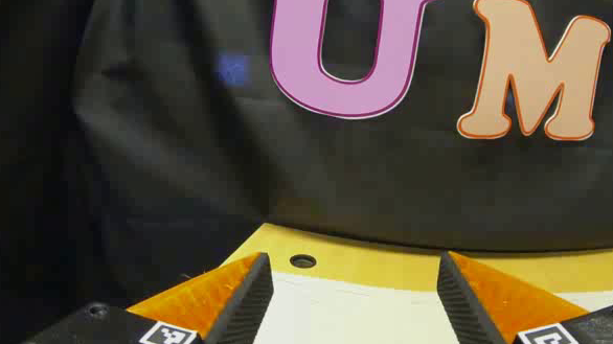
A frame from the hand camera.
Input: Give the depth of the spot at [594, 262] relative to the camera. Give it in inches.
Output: 20.1 in
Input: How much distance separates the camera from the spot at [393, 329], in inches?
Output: 16.2 in
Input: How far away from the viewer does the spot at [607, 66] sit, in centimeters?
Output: 40.6 cm
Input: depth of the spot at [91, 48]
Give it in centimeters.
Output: 58.8 cm
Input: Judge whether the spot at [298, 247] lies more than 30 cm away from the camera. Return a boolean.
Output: true
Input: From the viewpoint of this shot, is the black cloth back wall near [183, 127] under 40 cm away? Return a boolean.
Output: false
